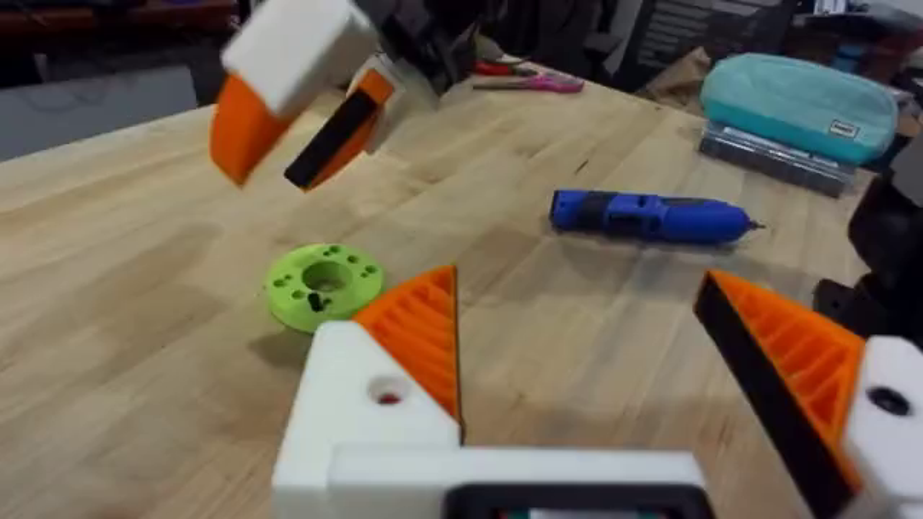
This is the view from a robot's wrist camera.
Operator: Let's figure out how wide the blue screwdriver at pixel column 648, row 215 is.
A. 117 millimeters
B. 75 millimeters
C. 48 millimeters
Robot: C. 48 millimeters
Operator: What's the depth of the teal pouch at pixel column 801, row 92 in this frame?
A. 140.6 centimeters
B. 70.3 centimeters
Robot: B. 70.3 centimeters
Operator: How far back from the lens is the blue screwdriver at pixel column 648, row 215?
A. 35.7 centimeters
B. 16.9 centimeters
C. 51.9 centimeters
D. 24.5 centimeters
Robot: C. 51.9 centimeters
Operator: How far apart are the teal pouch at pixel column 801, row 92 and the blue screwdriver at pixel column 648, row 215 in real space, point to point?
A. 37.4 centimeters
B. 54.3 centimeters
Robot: A. 37.4 centimeters
